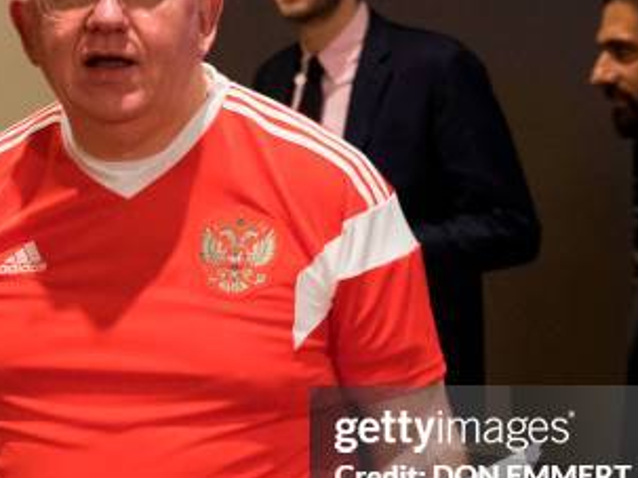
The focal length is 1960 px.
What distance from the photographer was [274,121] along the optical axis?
7.32 ft

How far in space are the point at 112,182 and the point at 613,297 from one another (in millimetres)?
3529

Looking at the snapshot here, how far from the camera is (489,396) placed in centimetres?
404

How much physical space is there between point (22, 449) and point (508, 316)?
3.35 m

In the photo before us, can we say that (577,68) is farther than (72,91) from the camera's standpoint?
Yes

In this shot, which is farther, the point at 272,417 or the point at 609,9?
the point at 609,9

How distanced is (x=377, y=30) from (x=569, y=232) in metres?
1.80

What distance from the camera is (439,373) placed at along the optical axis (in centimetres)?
221

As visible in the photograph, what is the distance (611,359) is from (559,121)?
686 mm

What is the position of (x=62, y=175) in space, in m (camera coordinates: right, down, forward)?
(-0.29, -0.07, 2.20)

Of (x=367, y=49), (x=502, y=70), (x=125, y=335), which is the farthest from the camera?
(x=502, y=70)

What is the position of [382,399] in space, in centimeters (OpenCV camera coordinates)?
(7, 18, 218)

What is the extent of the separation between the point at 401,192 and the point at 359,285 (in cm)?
154

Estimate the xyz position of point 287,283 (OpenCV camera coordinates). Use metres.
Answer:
(-0.03, 0.05, 2.14)

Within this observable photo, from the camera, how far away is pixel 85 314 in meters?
2.13

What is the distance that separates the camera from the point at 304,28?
153 inches

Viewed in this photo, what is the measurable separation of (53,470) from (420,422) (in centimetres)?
41

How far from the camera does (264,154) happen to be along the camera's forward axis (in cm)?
219

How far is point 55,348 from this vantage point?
2132 mm

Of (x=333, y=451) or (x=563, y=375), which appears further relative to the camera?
(x=563, y=375)

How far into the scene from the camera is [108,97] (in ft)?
6.91

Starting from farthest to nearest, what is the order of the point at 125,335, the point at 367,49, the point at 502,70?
the point at 502,70
the point at 367,49
the point at 125,335

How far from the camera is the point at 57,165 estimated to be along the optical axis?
2.21m
